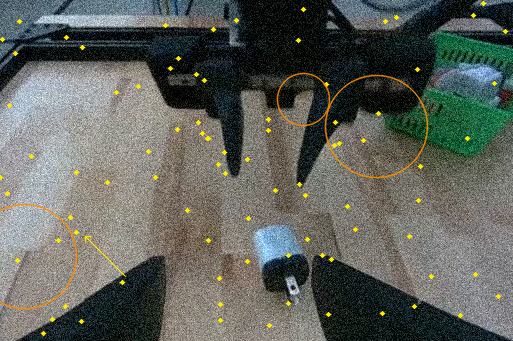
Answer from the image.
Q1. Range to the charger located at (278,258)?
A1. Approx. 22.8 centimetres

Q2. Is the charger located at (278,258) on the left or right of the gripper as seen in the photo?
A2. Right

